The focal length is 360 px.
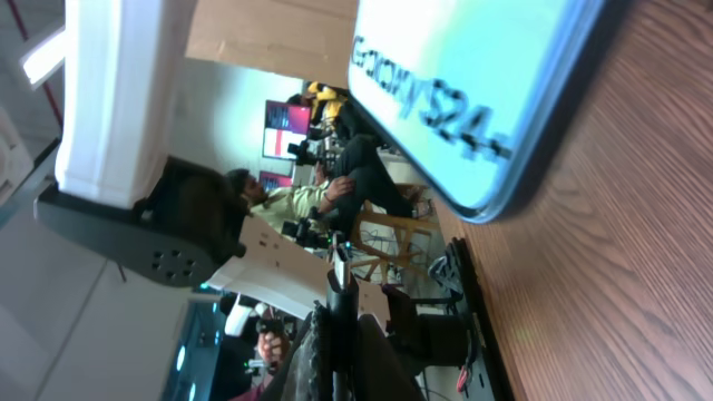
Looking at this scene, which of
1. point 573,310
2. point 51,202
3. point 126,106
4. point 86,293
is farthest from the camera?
point 86,293

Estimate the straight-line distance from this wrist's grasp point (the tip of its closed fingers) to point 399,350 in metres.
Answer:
0.36

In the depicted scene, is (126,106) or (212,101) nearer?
(126,106)

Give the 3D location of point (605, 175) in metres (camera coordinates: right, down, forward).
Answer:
(0.222, -0.021, 0.315)

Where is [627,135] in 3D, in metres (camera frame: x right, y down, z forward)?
(0.230, -0.053, 0.299)

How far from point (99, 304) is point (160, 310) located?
2.127ft

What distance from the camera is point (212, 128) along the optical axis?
4140mm

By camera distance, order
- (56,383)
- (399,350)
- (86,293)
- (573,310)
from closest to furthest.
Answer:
(573,310) → (399,350) → (56,383) → (86,293)

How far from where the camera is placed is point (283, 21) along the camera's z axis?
2.638ft

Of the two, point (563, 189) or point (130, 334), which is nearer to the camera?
point (563, 189)

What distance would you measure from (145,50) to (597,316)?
1.259 ft

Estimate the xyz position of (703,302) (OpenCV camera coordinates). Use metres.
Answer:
(0.227, 0.067, 0.232)

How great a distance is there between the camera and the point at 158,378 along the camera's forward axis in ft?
13.33

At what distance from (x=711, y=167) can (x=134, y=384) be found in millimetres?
4952

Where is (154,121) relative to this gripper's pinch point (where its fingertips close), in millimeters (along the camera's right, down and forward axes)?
(-126, -83, 132)

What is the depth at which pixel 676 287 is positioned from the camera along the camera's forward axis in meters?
0.25

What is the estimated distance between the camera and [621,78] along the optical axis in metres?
0.31

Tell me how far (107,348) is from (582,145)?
4.93 metres

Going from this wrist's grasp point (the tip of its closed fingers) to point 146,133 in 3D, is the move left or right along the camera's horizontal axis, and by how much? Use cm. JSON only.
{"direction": "left", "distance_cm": 13.1}

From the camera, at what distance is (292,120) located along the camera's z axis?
12.445 feet

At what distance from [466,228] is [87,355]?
4.72 m

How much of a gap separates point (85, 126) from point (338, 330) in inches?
8.76

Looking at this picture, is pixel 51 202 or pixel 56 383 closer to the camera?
pixel 51 202

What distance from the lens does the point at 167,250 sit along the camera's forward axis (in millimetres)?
271

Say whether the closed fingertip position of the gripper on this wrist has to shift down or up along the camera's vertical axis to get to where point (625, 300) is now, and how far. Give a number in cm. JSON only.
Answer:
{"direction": "down", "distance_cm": 4.5}

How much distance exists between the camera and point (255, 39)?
0.83 meters

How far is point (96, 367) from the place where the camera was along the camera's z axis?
3.80m
